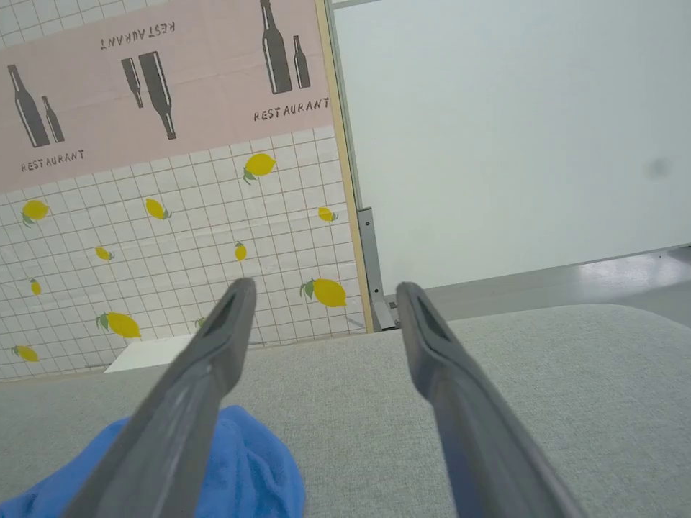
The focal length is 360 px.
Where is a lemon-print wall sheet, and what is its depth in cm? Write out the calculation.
Position in the image: (100, 275)
Edges: (109, 170), (141, 338)
Size in pixels = √((141 − 109)² + (338 − 170)²) = 171 px
True size ≈ 46.6 cm
Distance = focal length × true size ÷ size in pixels = 360 × 46.6 ÷ 171 = 98.1 cm
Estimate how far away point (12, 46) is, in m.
0.750
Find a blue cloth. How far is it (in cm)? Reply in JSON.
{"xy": [253, 484], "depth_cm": 23.2}
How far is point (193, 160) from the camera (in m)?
0.831
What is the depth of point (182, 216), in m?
0.878
